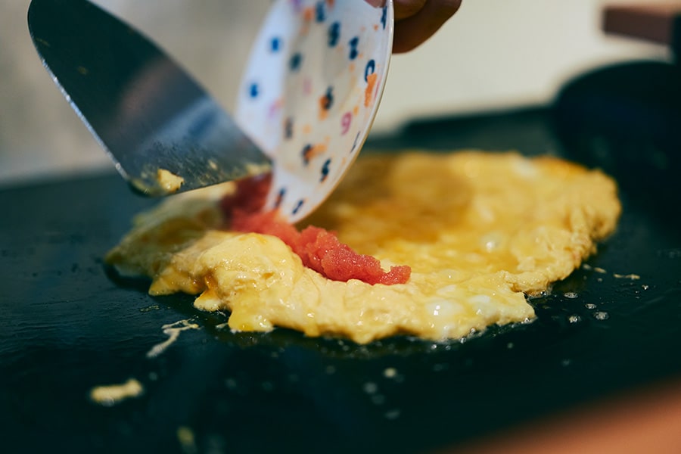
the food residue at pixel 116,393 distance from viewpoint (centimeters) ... 36.3
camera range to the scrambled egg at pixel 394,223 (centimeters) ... 47.2
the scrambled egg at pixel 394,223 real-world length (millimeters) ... 207
